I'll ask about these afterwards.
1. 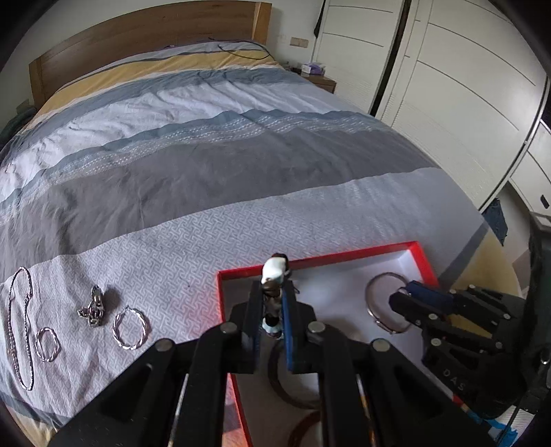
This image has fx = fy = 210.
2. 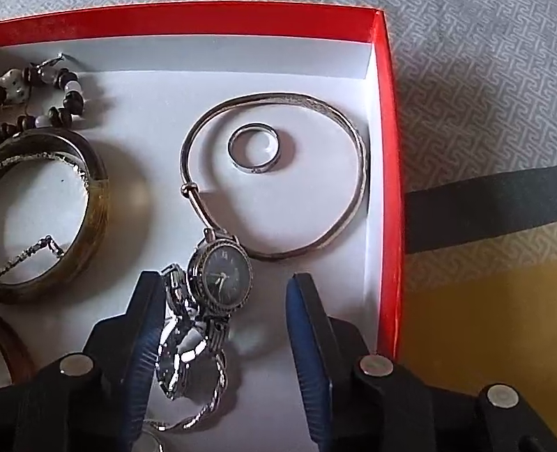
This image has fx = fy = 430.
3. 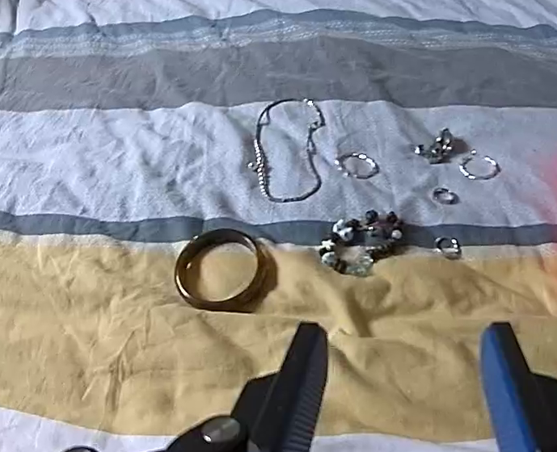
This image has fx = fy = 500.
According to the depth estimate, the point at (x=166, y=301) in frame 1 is 16.1 centimetres from the camera.
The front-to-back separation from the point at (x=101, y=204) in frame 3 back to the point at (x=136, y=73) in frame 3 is 17.6 centimetres.
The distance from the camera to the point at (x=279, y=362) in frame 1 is 14.6 centimetres.
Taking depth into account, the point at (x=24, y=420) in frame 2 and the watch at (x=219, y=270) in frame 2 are 8.4 centimetres apart.
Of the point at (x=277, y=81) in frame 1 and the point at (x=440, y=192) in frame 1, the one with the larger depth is the point at (x=277, y=81) in frame 1.
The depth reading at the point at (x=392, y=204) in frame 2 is 11.8 centimetres.
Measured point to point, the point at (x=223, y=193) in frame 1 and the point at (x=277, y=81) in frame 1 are 69.7 centimetres apart.
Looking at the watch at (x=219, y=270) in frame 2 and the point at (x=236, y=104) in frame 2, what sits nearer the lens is the watch at (x=219, y=270) in frame 2.
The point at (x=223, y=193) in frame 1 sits 23.8 centimetres from the camera.
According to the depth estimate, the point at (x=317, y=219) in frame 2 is 15.2 centimetres from the camera.
